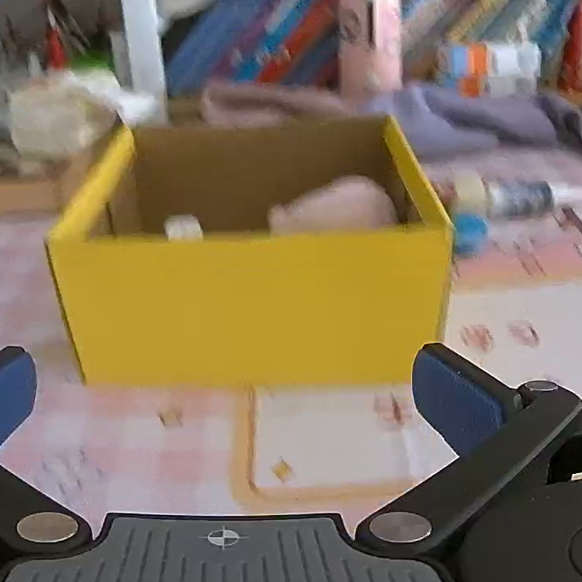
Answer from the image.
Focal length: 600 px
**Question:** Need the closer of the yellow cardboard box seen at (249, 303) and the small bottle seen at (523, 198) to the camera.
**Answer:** the yellow cardboard box

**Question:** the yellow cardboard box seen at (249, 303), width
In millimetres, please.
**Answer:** about 239 mm

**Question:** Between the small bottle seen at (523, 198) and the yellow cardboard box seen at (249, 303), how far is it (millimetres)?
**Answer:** about 355 mm

